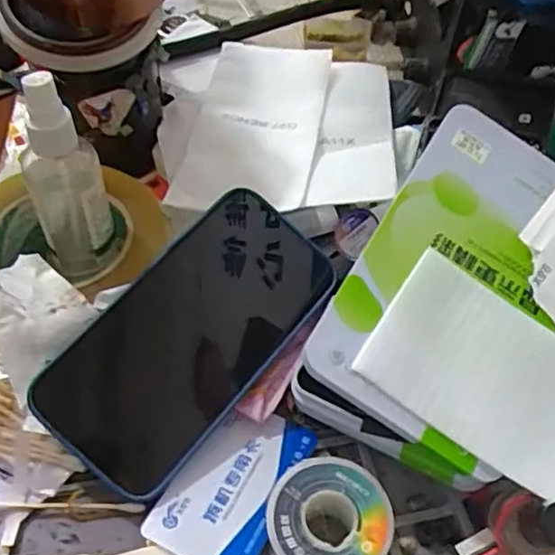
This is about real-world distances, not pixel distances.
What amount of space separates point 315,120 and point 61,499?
0.282m

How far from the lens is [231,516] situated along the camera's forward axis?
28.8 centimetres

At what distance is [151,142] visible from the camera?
0.436 meters

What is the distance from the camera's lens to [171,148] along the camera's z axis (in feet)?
1.359

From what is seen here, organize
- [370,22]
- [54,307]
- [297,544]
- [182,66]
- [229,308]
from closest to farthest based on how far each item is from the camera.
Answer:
[297,544] → [54,307] → [229,308] → [182,66] → [370,22]

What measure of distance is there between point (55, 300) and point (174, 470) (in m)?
0.106

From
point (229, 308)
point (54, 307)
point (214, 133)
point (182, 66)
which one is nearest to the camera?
point (54, 307)

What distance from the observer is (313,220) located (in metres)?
0.366

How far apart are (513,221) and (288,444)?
0.168m

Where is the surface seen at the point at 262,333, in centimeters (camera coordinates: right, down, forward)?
(-0.9, 3.5, 38.4)

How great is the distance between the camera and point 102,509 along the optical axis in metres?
0.294

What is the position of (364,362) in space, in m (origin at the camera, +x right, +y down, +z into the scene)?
(0.039, 0.038, 0.275)

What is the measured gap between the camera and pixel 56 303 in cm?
31.7

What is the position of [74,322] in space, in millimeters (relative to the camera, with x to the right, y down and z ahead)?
(-104, 23, 315)

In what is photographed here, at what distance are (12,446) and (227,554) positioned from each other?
12.0 cm

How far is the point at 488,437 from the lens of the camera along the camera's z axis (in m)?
0.276

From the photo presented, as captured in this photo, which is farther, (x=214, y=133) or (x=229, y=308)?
(x=214, y=133)

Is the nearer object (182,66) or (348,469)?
(348,469)

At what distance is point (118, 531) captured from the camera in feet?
0.950

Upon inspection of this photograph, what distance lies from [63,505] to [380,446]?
153mm

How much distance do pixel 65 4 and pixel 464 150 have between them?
0.226 metres

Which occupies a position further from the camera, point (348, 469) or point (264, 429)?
point (264, 429)

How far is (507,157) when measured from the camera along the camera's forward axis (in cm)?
35.2
